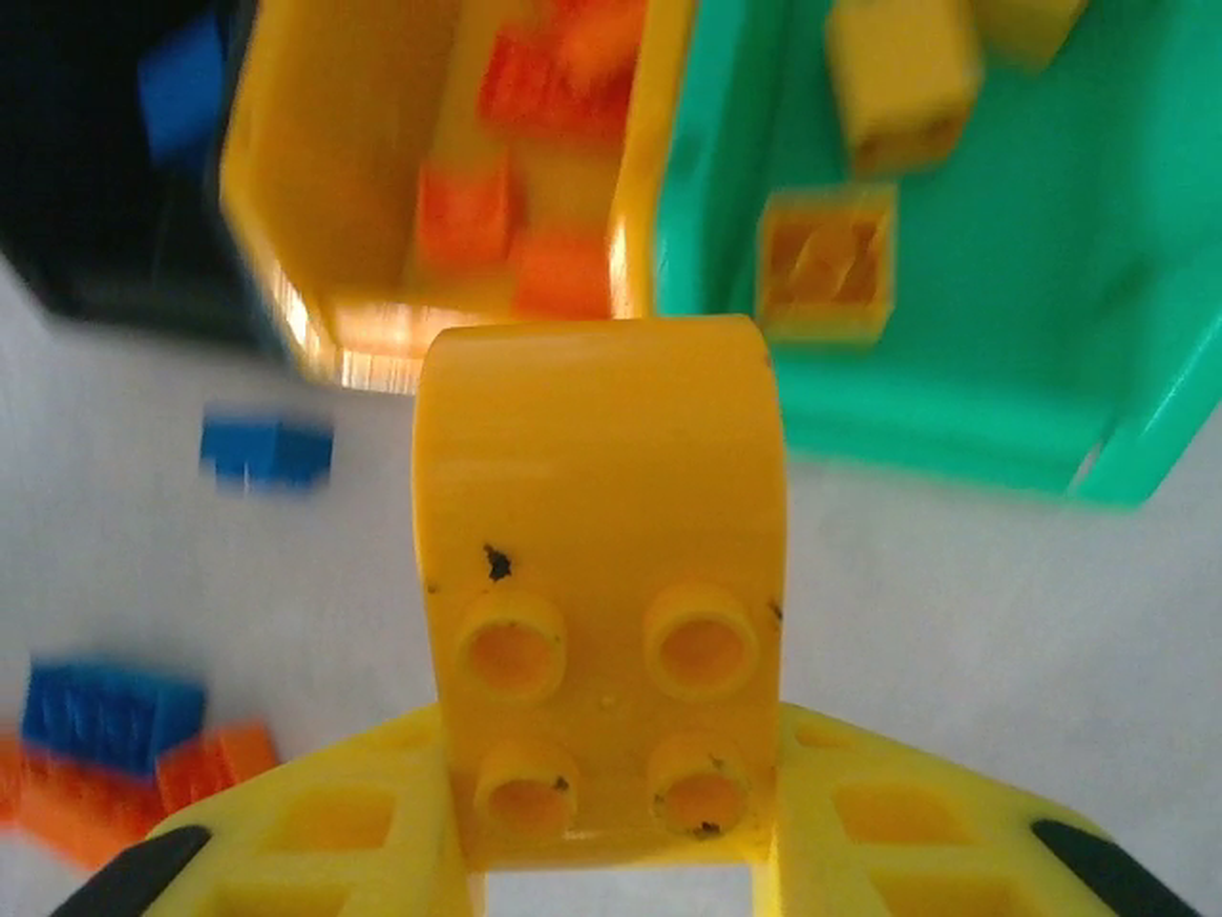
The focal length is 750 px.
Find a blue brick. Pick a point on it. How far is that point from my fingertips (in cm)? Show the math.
Where the fingertips would meet: pixel (614, 744), depth ~ 9.3 cm
Blue brick: pixel (104, 715), depth ~ 27.3 cm
Ahead = object depth - fingertip depth = 27.3 - 9.3 = 18.0 cm
Right of the fingertips ~ -18.4 cm
Down from the fingertips ~ 5.8 cm
Straight-line distance = sqrt(ahead**2 + right**2 + down**2) = sqrt(18.0**2 + (-18.4)**2 + 5.8**2) = 26.4 cm
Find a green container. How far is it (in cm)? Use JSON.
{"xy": [1045, 358], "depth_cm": 21.1}
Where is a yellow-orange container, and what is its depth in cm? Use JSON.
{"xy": [358, 90], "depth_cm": 22.6}
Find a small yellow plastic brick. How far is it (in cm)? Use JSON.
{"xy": [902, 56], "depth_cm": 19.7}
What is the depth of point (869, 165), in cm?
22.2
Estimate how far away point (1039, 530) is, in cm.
21.0
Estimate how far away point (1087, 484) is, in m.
0.178
